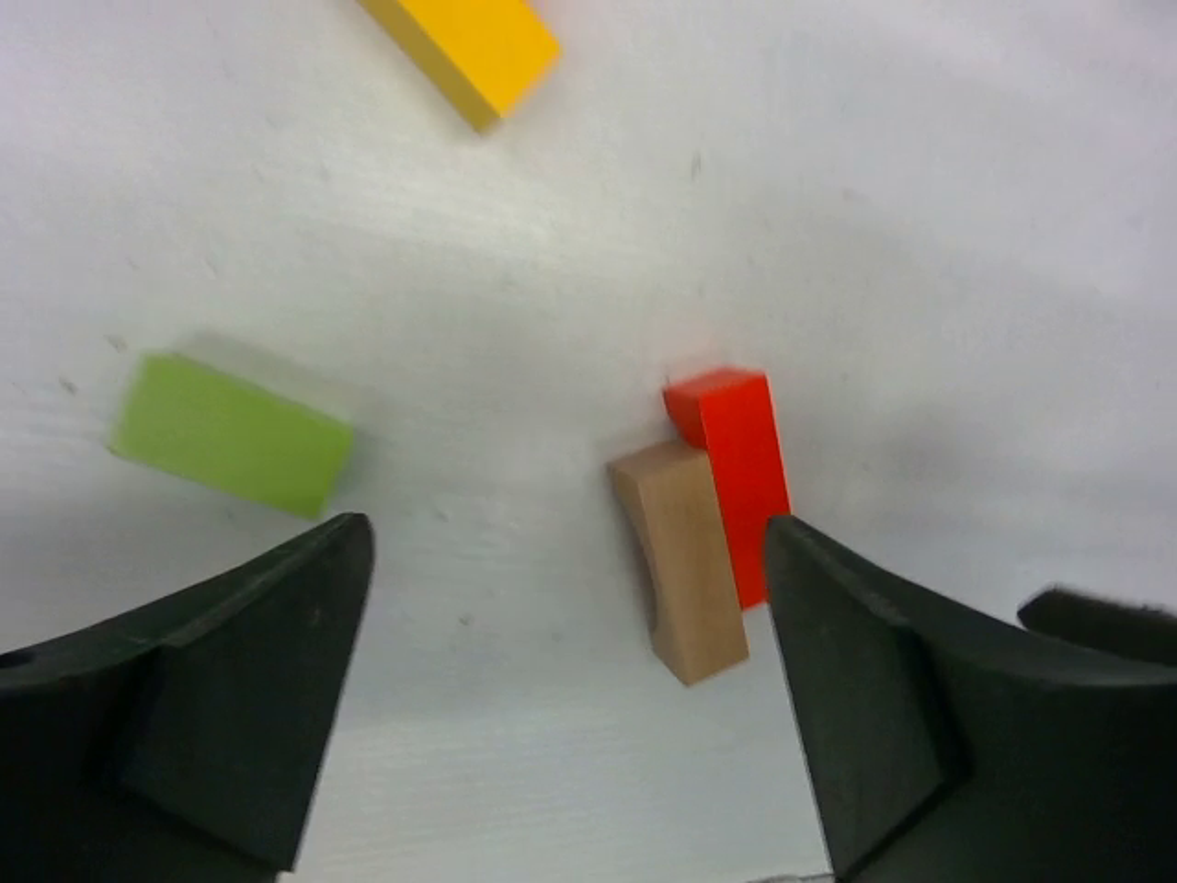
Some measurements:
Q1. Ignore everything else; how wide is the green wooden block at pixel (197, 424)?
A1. 26mm.

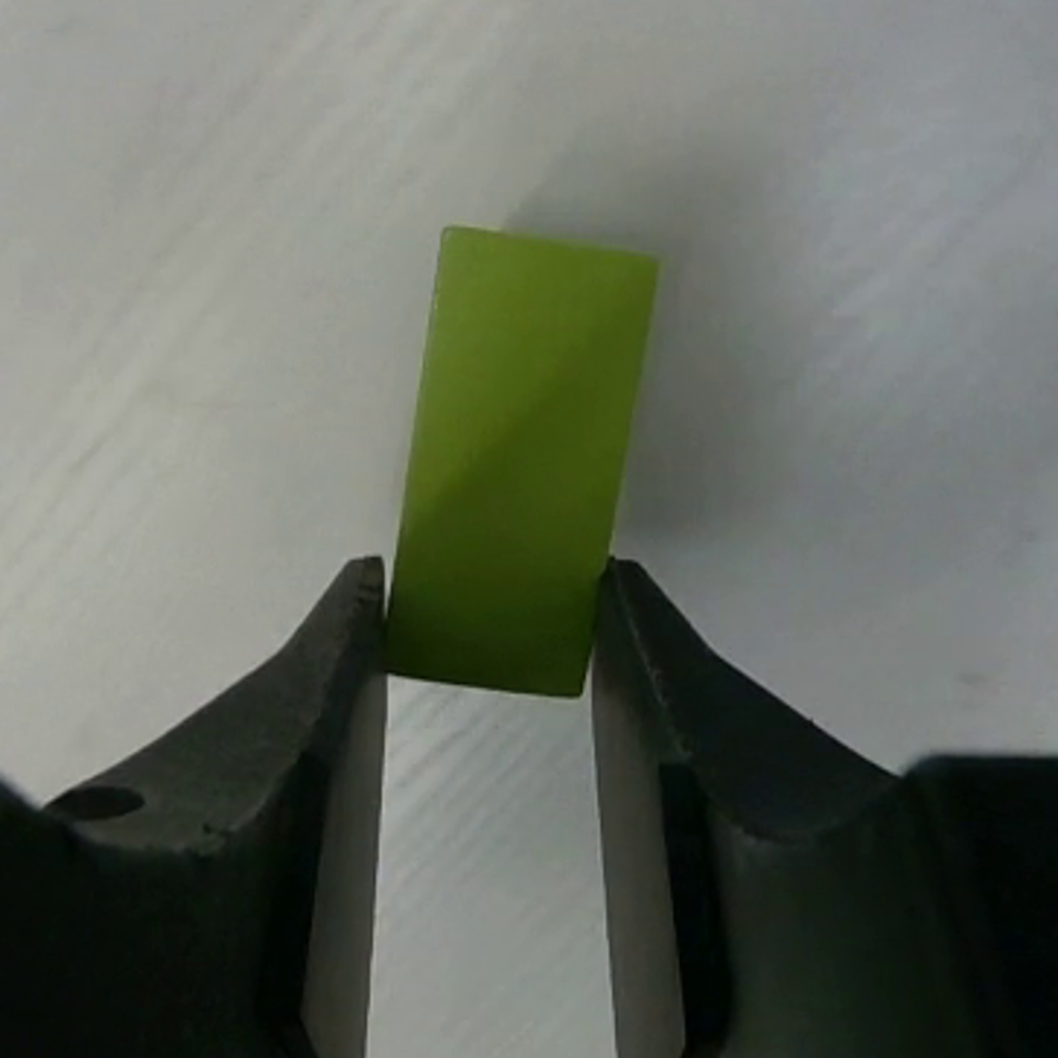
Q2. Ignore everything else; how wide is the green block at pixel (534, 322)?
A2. 24mm.

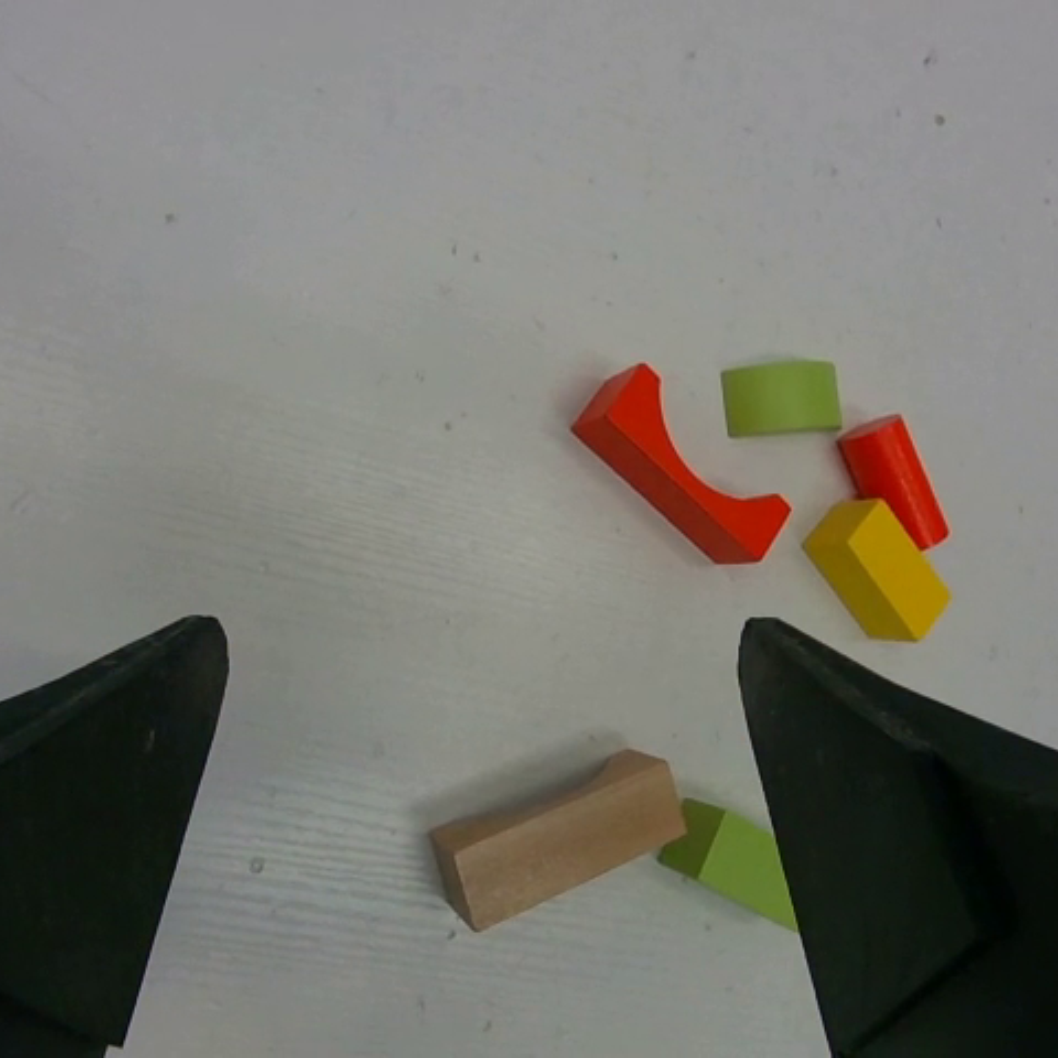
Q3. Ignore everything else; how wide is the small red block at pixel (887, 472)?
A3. 22mm.

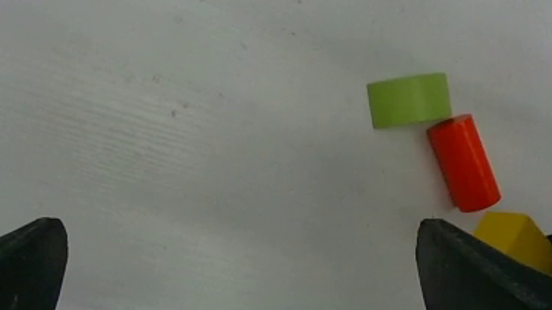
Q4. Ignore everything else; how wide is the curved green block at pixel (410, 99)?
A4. 25mm.

